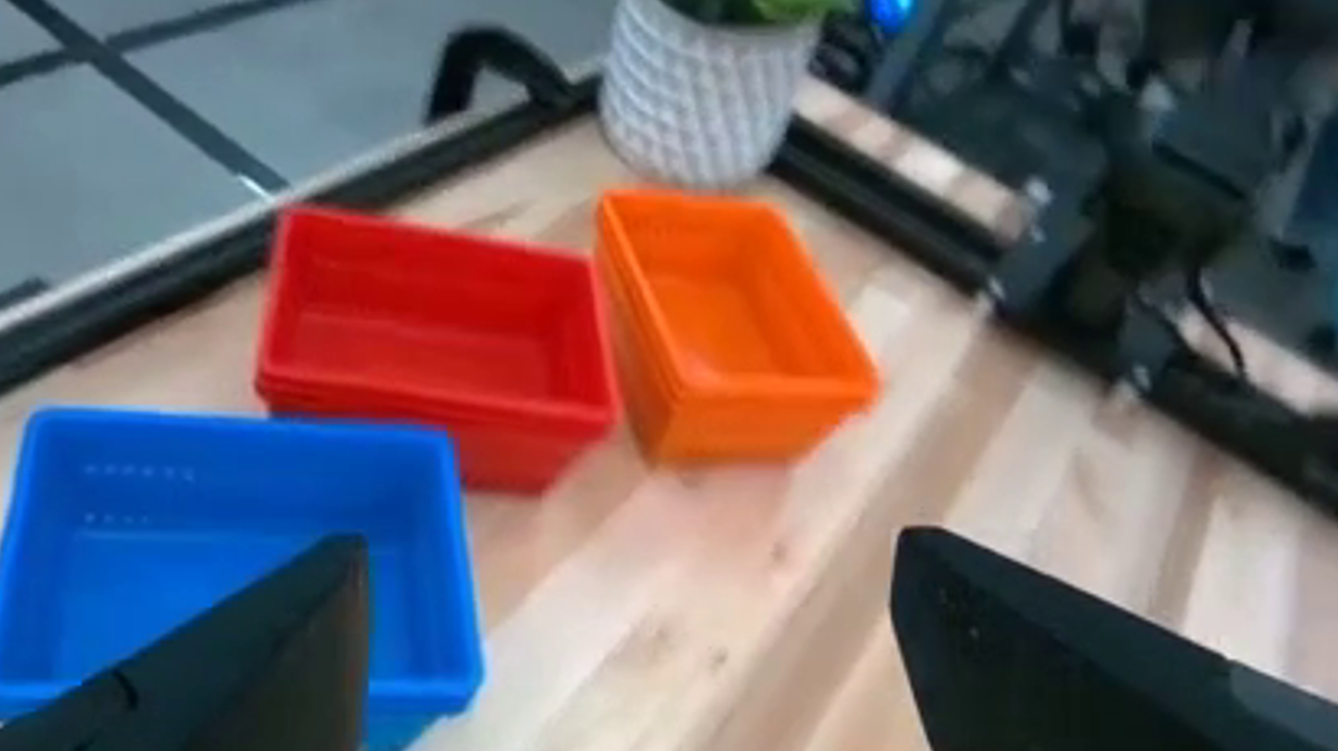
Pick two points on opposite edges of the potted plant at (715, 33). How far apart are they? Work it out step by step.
True span ≈ 13.0 cm
Edges: (620, 2), (806, 64)
Span in pixels = √((806 - 620)² + (64 - 2)²) = 196 px
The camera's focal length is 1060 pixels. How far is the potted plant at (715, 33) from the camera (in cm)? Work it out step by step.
Distance = focal length × true span / span in pixels = 1060 × 13.0 / 196 = 70.3 cm
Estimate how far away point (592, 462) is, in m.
0.547
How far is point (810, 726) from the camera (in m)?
0.466
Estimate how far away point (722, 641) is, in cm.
48.6
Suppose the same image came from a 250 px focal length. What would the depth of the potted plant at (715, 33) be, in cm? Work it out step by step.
Distance = focal length × true span / span in pixels = 250 × 13.0 / 196 = 16.6 cm
